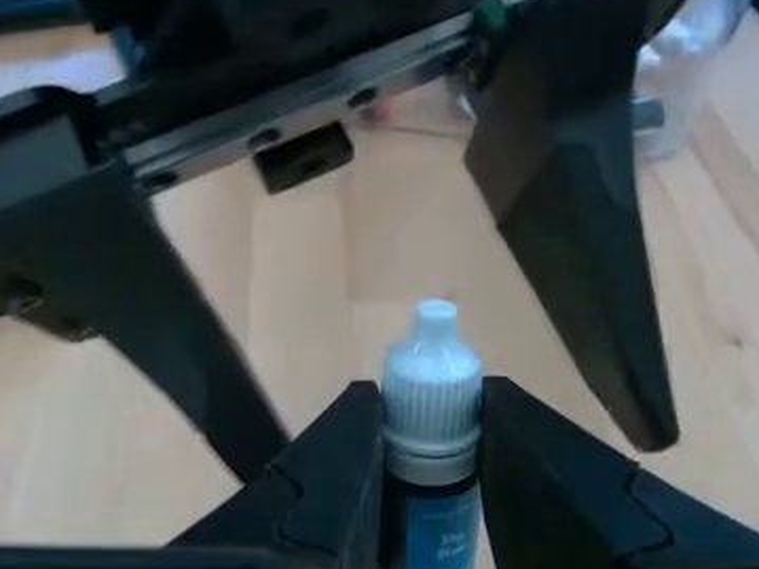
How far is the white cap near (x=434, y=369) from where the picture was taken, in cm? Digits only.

9.6

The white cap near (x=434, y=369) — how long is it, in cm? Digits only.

2.7

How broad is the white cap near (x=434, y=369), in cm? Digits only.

1.4

